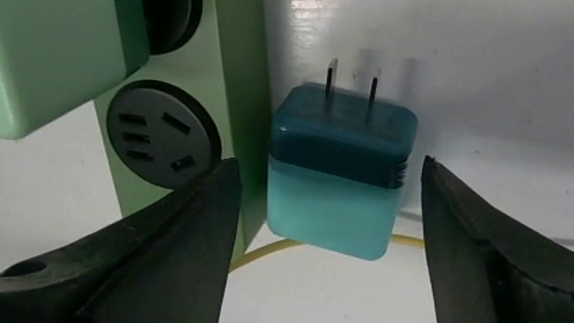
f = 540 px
Would someone who claims the light green USB adapter lies left of the image centre be mistaken? No.
If I poke the right side of the teal plug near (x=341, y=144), as seen in the image, does it move closer to the light green USB adapter? Yes.
